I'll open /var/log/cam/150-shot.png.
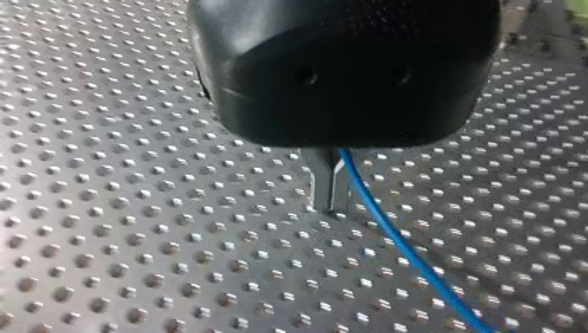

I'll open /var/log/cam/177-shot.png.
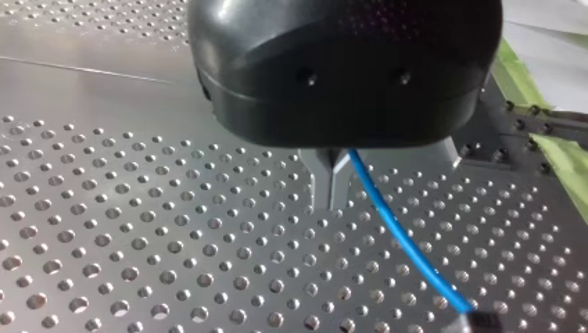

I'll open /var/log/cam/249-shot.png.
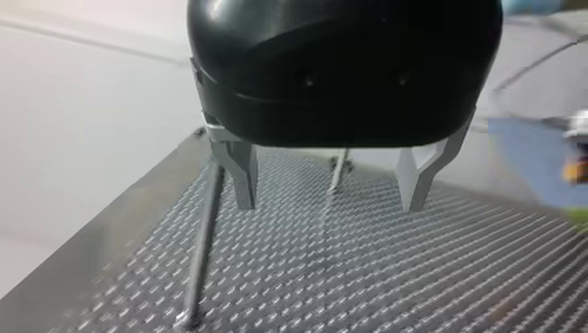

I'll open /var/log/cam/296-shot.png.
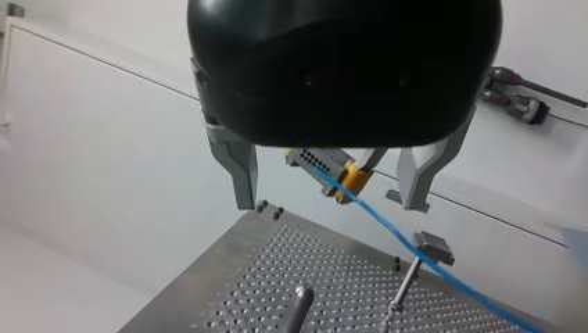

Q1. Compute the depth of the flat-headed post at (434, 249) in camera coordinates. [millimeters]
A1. 489

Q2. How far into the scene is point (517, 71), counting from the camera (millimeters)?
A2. 1233

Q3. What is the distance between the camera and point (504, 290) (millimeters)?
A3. 1139

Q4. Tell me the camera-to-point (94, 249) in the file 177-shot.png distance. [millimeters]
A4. 238

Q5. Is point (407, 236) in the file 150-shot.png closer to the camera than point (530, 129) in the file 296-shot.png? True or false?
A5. true

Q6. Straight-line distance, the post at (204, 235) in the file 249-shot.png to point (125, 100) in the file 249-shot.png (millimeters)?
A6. 1044

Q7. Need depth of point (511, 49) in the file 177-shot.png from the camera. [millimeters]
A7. 526

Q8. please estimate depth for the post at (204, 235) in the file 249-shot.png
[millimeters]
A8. 292

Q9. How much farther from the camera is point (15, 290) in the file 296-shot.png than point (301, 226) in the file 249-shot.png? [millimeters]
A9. 729

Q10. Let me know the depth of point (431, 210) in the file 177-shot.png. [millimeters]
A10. 308

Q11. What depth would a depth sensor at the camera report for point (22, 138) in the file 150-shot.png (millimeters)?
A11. 282

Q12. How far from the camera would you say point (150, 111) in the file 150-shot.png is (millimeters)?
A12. 312

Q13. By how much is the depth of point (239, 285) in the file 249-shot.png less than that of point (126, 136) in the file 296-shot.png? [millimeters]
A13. 896

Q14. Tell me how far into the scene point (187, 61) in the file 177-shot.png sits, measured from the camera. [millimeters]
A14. 378

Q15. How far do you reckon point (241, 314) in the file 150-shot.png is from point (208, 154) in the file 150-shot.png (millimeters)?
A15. 115

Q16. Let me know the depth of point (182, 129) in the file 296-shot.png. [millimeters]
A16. 1223

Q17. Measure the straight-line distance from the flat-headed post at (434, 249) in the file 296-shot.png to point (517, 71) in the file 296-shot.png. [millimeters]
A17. 971

